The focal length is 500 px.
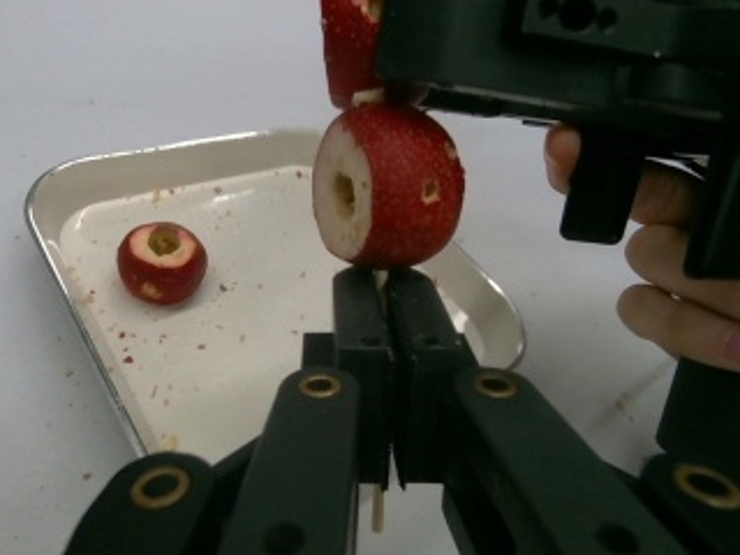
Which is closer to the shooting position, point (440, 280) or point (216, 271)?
point (216, 271)

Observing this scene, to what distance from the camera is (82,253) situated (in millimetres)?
172

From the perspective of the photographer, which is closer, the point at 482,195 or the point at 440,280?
the point at 440,280

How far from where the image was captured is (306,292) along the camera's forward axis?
196mm

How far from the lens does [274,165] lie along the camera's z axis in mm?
242

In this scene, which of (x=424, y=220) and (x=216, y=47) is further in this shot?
(x=216, y=47)

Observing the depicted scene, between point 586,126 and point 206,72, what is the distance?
9.25 inches

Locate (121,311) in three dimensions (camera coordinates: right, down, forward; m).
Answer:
(-0.084, 0.011, 0.162)

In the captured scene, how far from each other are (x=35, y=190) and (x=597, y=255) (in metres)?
0.279

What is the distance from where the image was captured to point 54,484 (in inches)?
4.89

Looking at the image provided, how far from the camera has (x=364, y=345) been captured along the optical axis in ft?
0.251

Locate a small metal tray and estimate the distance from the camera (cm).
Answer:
(65, 183), 17.6 cm

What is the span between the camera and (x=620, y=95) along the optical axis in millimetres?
87

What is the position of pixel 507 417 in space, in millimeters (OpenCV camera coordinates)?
(17, 17, 64)

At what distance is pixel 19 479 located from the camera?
0.122 m

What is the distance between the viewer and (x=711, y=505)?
0.055m

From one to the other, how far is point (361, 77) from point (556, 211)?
258 millimetres

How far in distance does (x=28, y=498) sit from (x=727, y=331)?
0.176 meters
